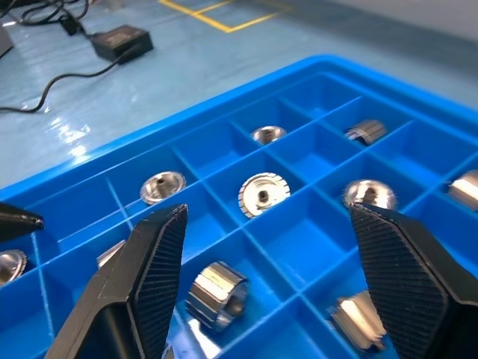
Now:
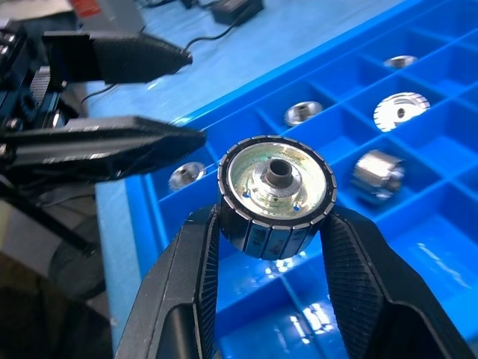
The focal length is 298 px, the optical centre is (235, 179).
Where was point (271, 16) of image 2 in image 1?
[160, 57]
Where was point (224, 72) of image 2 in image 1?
[95, 117]
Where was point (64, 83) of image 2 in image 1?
out of view
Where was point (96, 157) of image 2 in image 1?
out of view
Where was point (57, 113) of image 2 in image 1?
out of view
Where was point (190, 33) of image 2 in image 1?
[65, 64]
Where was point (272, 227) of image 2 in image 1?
out of view
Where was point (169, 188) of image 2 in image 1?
out of view
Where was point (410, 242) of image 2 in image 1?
out of view
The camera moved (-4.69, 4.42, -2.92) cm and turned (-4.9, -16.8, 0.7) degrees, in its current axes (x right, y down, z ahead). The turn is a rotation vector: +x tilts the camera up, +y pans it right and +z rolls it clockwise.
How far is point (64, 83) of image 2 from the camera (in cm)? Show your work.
In image 1: out of view, so can't triangulate
Estimated depth ≈ 14.7 cm
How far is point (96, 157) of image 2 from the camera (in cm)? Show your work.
In image 1: out of view, so can't triangulate
Estimated depth ≈ 9.9 cm
